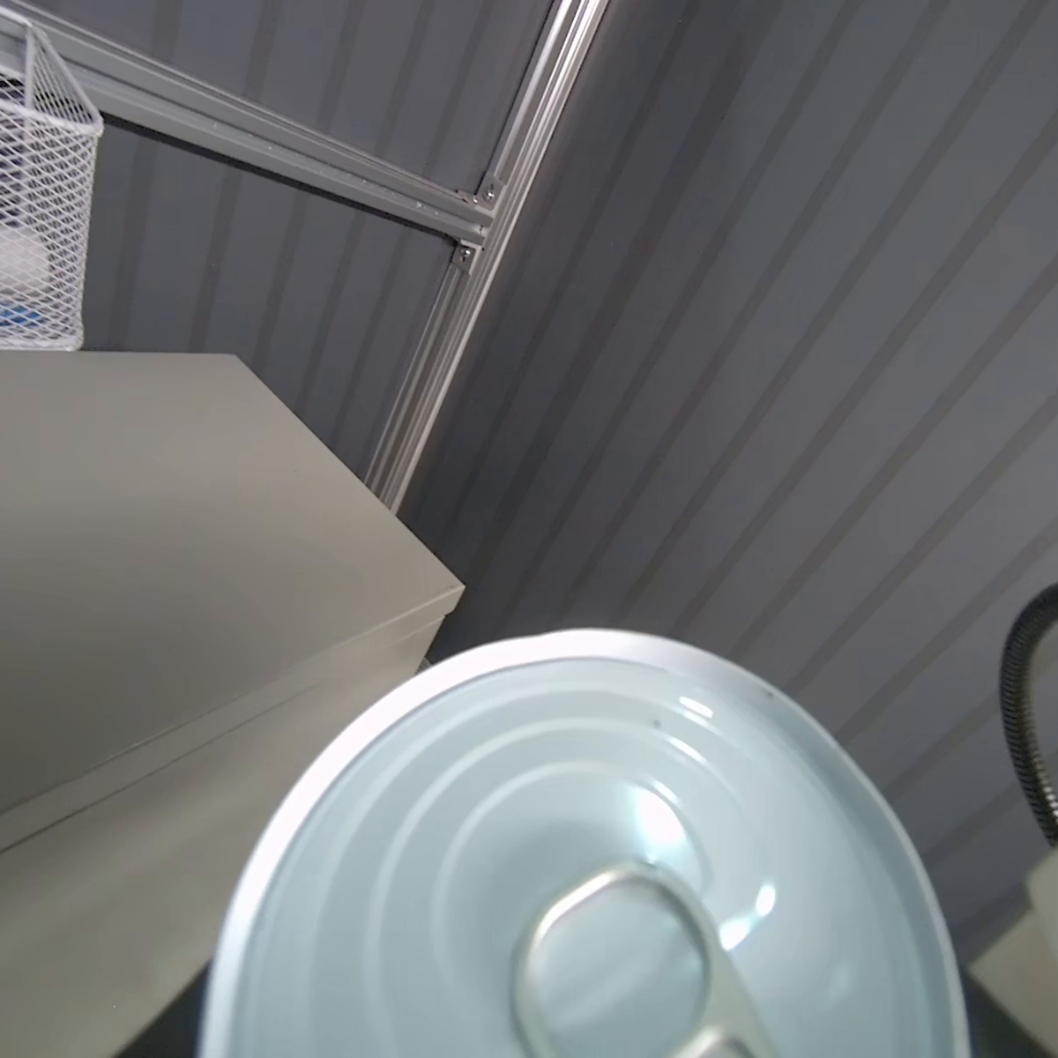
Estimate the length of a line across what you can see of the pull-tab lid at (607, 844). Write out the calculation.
Real span ≈ 7.9 cm
Opposite edges: (258, 844), (910, 844)
Span in the image = 910 − 258 = 652 px
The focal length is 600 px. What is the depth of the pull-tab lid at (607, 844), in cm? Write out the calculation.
Depth = focal length × real span / span in the image = 600 × 7.9 / 652 = 7.3 cm
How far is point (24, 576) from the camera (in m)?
0.204
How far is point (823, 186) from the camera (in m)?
0.473
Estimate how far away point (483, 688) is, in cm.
9.0
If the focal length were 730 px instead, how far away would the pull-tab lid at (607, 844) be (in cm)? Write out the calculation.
Depth = focal length × real span / span in the image = 730 × 7.9 / 652 = 8.8 cm
